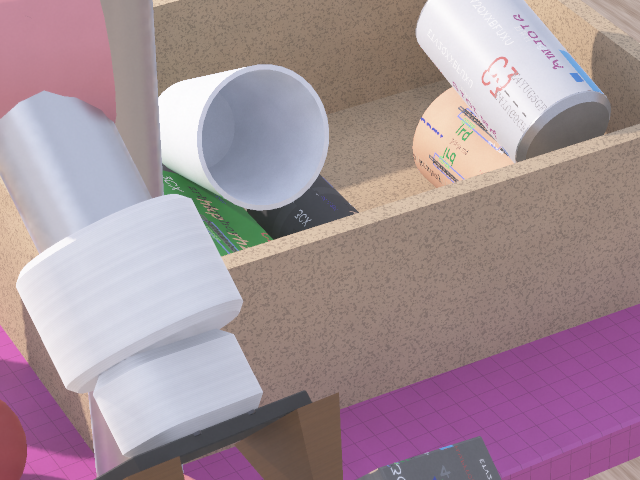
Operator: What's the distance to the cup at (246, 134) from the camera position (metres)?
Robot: 1.41m
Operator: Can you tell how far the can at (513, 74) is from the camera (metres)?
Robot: 1.35m
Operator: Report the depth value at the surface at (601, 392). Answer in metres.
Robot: 1.34m
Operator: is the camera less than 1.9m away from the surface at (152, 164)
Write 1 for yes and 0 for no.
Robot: 1
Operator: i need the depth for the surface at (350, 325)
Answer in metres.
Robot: 1.30m
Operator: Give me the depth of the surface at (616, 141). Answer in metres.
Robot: 1.33m
